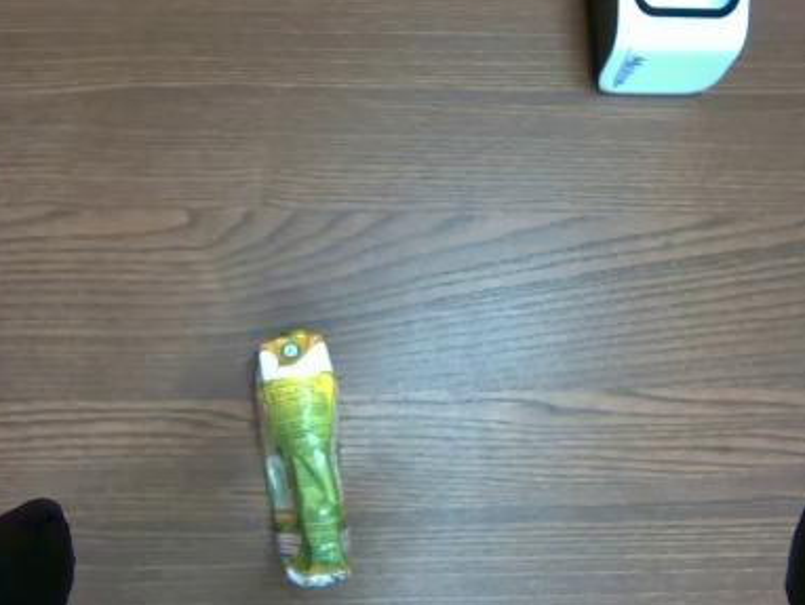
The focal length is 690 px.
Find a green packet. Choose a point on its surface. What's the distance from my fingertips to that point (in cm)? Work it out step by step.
Where the fingertips would meet: at (411, 540), depth ≈ 9.5 cm
Green packet: at (296, 378), depth ≈ 37.6 cm
Forward = object depth - fingertip depth = 37.6 - 9.5 = 28.1 cm
Right of the fingertips ≈ -6.6 cm
Down from the fingertips ≈ 1.1 cm
Distance = √(forward² + right² + down²) = √(28.1² + (-6.6)² + 1.1²) = 28.9 cm
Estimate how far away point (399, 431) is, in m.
0.43
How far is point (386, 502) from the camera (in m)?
0.42
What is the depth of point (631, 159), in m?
0.49
